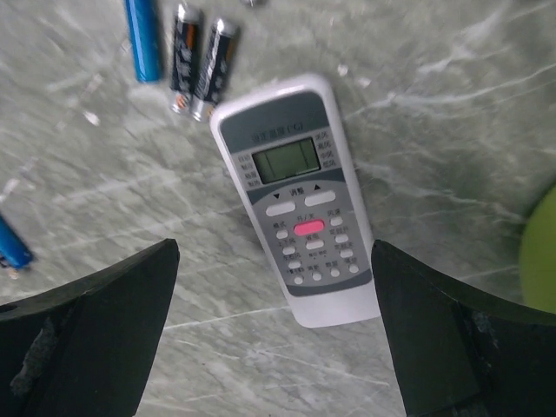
> If a card slides sideways across the lens and the blue battery near <142, 19> is still visible after the white remote control is hidden, which side did the card come from, left or right?
right
> Is the left half of the image free of the blue battery near <142, 19>?
no
